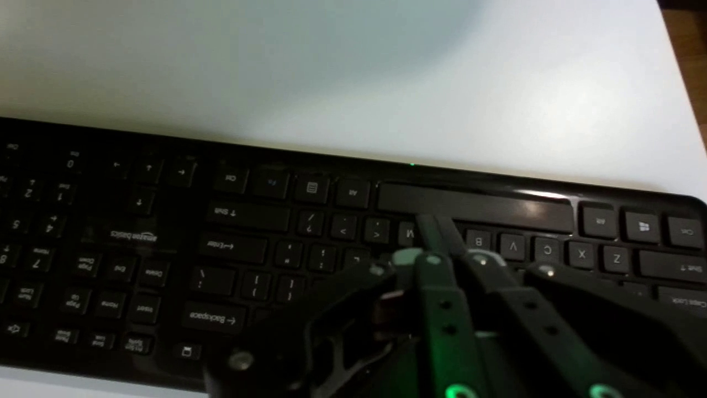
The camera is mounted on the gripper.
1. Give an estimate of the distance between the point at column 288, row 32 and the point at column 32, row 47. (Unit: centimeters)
17.3 cm.
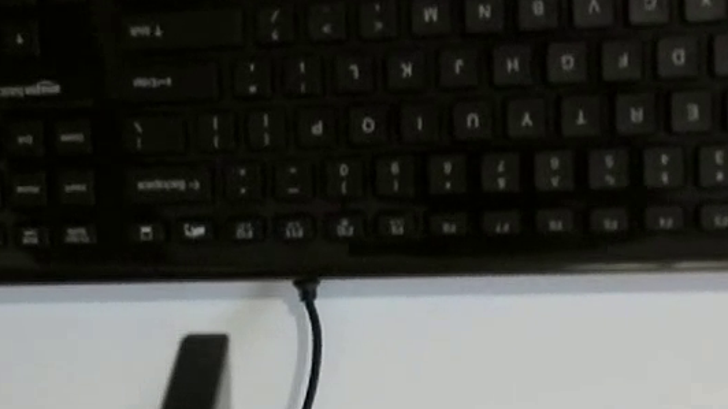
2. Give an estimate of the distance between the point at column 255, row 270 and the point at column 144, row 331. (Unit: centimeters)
6.0 cm.
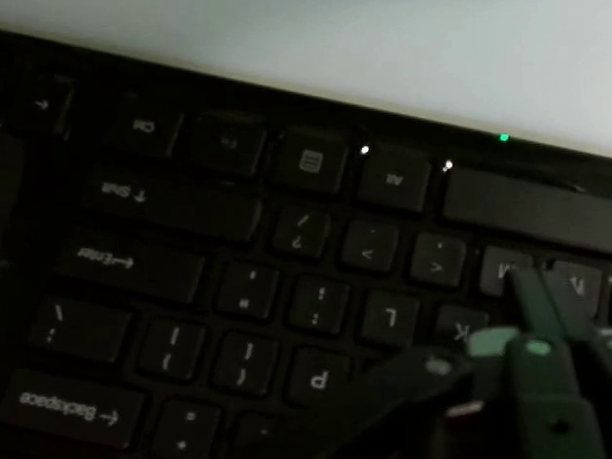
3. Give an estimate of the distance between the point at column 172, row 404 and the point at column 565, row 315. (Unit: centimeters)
9.8 cm.
